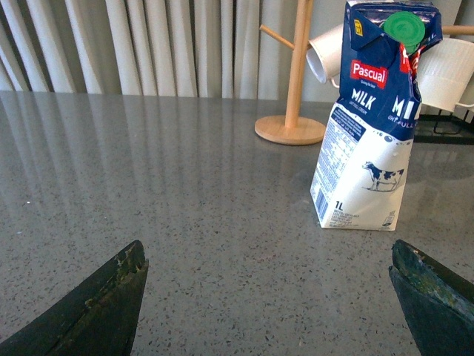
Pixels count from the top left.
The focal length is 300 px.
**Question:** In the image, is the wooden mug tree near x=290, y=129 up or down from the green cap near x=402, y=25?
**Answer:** down

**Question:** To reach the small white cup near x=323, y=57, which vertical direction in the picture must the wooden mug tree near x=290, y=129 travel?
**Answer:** up

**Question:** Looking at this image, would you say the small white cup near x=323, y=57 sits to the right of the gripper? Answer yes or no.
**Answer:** yes

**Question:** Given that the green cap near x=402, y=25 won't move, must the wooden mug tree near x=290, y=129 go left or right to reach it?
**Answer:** right

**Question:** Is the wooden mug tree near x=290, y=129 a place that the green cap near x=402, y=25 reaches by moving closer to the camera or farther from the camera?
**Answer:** farther

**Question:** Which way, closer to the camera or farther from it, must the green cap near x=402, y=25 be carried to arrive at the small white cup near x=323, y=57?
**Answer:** farther

